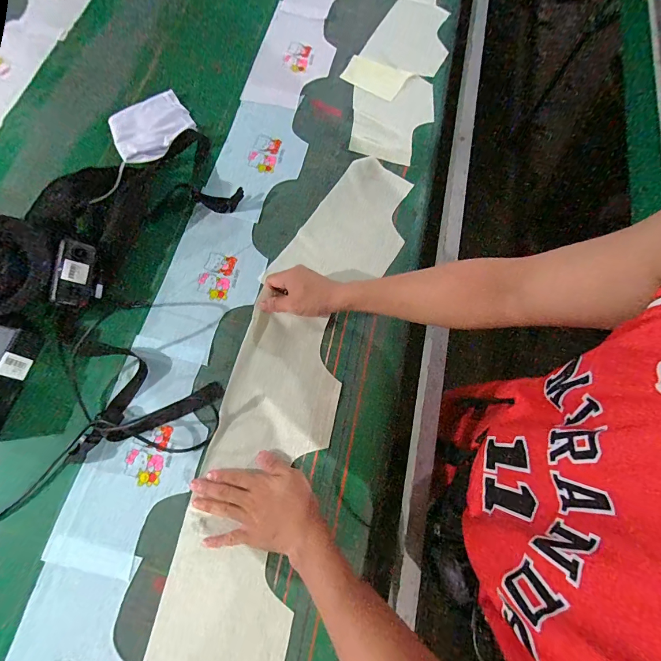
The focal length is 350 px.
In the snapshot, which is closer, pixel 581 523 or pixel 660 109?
pixel 581 523

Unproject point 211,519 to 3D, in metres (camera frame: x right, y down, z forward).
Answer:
(-0.158, 0.250, 0.464)

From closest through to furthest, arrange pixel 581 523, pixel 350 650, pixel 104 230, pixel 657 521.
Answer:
pixel 657 521, pixel 581 523, pixel 350 650, pixel 104 230

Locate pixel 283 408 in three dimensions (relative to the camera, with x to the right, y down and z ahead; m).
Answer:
(-0.071, 0.118, 0.529)

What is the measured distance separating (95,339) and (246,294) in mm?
239

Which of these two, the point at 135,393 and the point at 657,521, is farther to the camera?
the point at 135,393

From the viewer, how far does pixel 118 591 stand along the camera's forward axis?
1.456ft

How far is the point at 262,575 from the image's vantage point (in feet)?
1.491

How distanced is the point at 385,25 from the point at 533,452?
811 millimetres

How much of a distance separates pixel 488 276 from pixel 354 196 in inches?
12.66

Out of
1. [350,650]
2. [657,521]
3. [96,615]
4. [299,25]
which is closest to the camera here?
[657,521]

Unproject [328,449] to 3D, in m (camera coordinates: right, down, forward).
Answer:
(-0.003, 0.174, 0.510)

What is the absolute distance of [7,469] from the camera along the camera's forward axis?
514 millimetres

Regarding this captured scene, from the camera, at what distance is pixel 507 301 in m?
0.410

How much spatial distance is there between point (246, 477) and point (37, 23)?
1.067m

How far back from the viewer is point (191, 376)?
1.746 feet

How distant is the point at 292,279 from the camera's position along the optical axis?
535mm

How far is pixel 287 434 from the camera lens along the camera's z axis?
20.25 inches

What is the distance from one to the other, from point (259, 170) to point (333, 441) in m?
0.502

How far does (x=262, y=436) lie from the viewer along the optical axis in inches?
20.10

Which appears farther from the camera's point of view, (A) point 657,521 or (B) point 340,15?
(B) point 340,15

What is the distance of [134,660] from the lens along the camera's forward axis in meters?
0.424

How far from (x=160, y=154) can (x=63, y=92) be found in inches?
11.64
